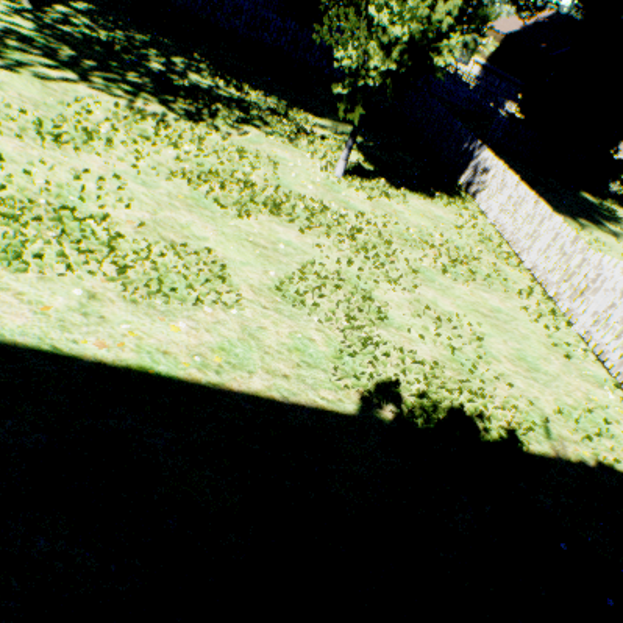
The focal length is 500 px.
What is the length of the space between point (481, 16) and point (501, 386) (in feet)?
21.8

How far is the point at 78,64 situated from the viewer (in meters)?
11.6

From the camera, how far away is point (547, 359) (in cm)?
795

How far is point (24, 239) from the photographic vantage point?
5.68 m

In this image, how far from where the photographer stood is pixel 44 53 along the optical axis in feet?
36.8

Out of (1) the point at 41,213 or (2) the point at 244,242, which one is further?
(2) the point at 244,242

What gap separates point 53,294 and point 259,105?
38.6 ft

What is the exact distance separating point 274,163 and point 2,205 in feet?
18.7

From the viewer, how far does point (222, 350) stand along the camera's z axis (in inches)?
209

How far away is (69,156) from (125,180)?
906mm

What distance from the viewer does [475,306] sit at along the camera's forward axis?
863cm

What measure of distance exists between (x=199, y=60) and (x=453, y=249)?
10958mm

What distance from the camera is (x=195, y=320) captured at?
18.3 ft

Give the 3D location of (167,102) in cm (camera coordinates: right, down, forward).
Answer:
(-325, -473, 1219)

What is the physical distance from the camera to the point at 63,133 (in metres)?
8.08

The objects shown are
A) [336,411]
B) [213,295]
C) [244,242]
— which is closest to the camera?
[336,411]

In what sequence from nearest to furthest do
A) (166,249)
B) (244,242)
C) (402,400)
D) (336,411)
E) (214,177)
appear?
(336,411), (402,400), (166,249), (244,242), (214,177)

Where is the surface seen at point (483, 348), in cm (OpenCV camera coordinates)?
(263, 59, 745)

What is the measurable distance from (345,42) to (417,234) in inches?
147

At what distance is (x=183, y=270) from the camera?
6.15m

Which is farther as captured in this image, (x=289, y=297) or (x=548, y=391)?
(x=548, y=391)

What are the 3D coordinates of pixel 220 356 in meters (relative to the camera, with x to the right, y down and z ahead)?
(-0.92, 0.49, 5.22)
